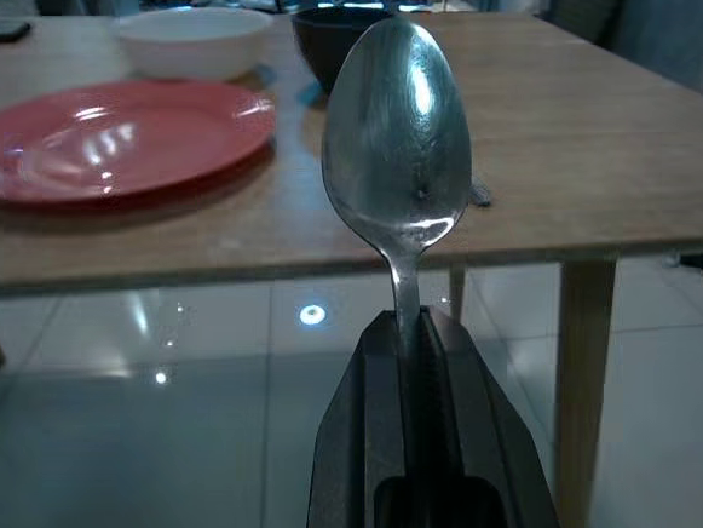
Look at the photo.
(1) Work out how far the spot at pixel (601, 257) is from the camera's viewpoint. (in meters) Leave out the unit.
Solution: 0.282
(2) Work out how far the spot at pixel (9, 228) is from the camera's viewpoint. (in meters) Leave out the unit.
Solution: 0.287
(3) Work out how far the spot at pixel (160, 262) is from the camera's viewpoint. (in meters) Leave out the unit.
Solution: 0.261
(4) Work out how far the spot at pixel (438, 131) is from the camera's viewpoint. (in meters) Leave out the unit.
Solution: 0.129
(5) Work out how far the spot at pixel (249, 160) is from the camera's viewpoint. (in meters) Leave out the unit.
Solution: 0.364
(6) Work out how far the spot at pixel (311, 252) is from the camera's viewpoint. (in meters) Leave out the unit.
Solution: 0.268
